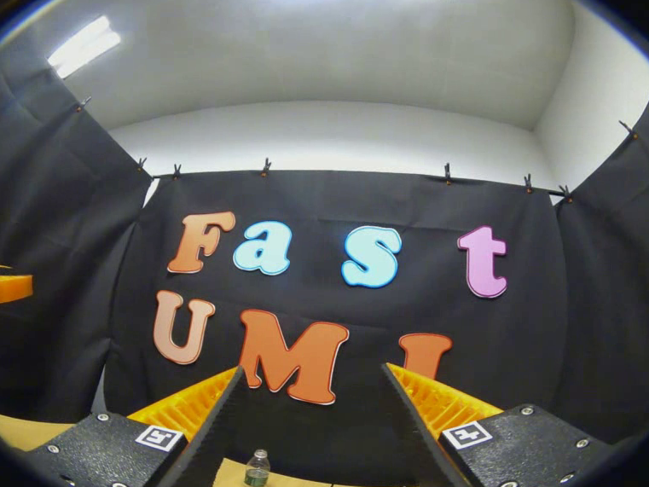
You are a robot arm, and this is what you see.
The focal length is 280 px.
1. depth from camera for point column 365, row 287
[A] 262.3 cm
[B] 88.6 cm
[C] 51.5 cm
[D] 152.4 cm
[B]
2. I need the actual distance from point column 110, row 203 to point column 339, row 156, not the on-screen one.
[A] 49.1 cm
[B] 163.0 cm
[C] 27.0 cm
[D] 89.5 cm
[B]
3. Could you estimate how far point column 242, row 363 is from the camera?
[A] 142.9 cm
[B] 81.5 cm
[B]
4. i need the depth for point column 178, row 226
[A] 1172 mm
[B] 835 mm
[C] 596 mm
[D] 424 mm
[A]
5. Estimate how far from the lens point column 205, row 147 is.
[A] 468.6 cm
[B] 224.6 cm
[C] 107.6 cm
[B]
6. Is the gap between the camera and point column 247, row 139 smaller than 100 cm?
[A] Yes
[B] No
[B]
